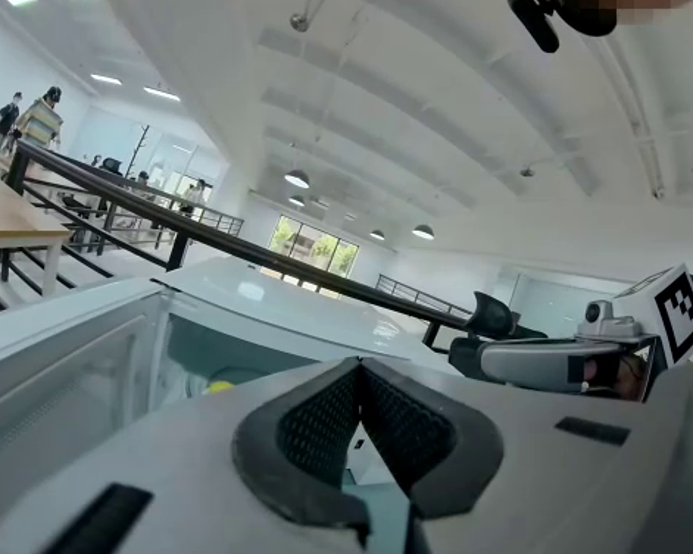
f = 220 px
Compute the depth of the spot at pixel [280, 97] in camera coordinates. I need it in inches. roughly 138.5 in
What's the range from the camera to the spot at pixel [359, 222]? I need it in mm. roughly 6177 mm
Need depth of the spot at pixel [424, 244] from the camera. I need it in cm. roughly 621.9 cm
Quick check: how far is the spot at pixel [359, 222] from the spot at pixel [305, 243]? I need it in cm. roughly 164.0 cm
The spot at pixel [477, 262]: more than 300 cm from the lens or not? yes
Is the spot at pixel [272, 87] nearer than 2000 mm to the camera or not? no
